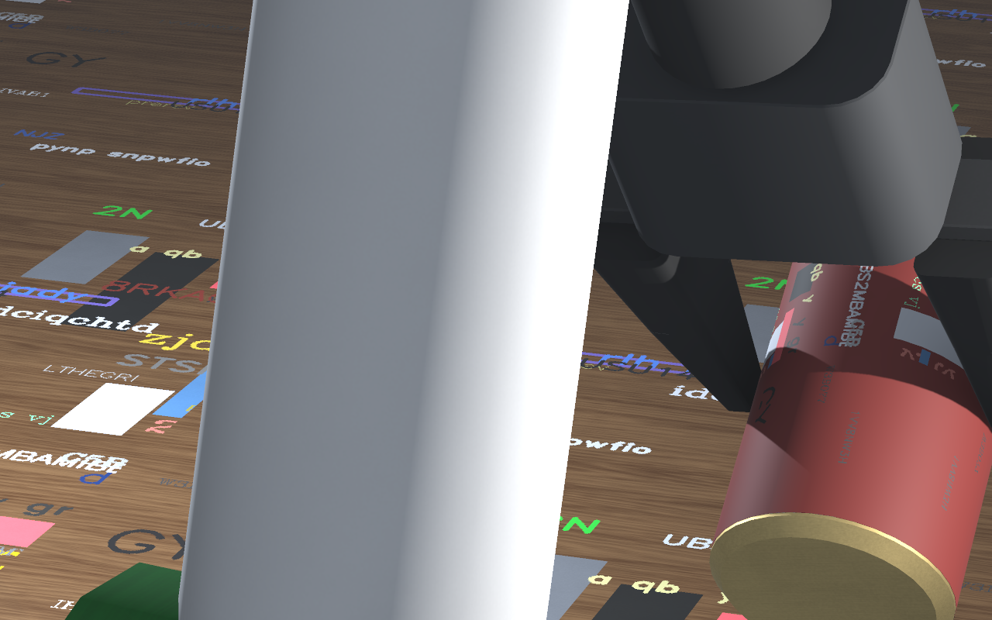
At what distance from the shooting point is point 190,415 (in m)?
1.770

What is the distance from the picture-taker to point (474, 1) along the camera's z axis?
882 millimetres

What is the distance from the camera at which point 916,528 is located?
3.680ft

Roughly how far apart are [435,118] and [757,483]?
0.276 meters

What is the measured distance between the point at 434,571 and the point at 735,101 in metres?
0.189

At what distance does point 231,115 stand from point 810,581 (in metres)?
1.095

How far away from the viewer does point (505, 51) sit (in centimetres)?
88.6

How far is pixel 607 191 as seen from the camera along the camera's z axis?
111.6 cm

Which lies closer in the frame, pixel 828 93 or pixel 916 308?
pixel 828 93

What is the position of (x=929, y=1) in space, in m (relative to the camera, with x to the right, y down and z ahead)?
(0.243, -0.173, 2.436)

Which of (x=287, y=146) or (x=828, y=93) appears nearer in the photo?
(x=287, y=146)

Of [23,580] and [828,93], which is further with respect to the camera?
[23,580]

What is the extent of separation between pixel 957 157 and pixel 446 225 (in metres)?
0.237

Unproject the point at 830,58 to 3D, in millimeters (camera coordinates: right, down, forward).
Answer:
(80, -60, 1037)

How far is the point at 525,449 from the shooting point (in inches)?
35.61

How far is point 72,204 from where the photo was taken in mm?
2047

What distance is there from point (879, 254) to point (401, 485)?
8.64 inches

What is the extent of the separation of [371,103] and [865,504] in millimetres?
279

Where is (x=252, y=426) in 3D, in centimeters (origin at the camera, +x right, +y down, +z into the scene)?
(-5.0, 2.4, 90.0)

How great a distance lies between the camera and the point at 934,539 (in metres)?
1.125

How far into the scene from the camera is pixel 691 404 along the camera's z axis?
5.872 ft

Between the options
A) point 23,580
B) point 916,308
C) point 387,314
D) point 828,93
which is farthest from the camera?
point 23,580

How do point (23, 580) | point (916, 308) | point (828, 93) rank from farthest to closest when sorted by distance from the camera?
point (23, 580) → point (916, 308) → point (828, 93)
